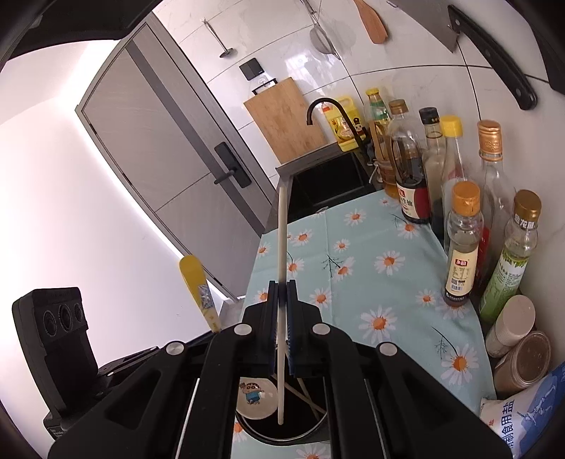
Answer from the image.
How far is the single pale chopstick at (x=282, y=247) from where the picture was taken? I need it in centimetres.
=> 12.9 centimetres
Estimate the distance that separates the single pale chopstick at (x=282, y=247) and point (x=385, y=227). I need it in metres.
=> 0.404 metres
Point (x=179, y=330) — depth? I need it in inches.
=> 54.0 inches
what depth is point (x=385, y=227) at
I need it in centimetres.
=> 45.6 centimetres
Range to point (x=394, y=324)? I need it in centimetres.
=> 28.9 centimetres
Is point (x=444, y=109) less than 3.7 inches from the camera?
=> nope
